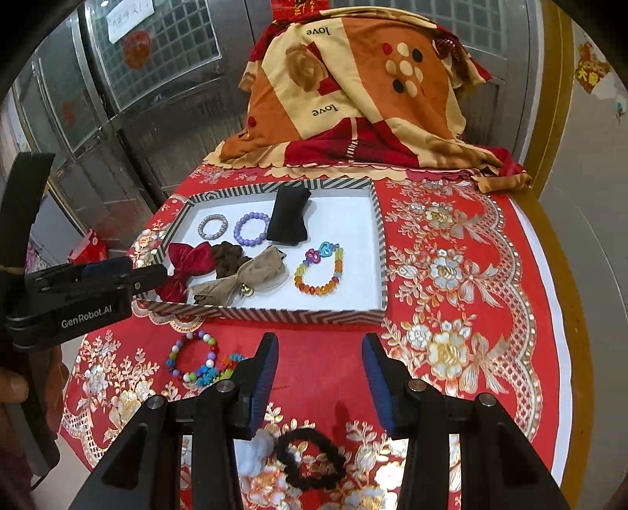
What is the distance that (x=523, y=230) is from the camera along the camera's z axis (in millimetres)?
297

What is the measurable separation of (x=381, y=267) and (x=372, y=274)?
23 millimetres

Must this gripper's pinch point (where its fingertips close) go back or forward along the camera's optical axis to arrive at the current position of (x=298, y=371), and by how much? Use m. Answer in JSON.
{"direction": "forward", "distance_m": 0.105}

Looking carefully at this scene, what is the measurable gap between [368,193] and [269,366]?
335 millimetres

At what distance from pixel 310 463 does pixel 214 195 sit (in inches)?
16.73

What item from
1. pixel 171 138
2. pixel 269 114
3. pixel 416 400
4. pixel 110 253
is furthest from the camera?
pixel 110 253

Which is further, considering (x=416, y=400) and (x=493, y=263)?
(x=493, y=263)

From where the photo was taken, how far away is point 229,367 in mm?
238

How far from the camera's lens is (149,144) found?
2.599 feet

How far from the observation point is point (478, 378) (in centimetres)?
19.7

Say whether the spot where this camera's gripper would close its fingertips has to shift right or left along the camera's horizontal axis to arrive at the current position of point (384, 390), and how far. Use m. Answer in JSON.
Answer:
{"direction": "right", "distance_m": 0.024}

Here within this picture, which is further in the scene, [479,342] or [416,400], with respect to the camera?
[479,342]

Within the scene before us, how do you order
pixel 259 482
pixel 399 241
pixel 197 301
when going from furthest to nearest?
pixel 399 241 > pixel 197 301 > pixel 259 482

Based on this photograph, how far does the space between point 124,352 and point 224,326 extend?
0.18m

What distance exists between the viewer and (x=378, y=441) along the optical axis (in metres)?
0.18

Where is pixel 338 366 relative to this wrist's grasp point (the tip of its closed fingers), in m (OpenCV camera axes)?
(0.021, 0.052, 0.103)

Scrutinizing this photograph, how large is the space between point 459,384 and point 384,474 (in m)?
0.12

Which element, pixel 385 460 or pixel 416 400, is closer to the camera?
pixel 416 400

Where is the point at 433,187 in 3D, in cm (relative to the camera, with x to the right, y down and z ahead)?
(21.2, -16.5, 38.0)

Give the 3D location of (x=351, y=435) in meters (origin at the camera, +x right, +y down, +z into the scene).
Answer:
(0.032, 0.146, 0.190)

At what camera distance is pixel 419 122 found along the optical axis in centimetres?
41.6

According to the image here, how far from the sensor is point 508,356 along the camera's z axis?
0.20 meters

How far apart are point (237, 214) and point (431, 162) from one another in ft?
1.24

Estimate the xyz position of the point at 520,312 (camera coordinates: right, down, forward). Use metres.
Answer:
(0.260, 0.043, 0.226)

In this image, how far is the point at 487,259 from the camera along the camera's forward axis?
0.28 meters

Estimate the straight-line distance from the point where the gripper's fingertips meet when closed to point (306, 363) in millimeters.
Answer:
120

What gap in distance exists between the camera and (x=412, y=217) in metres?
0.34
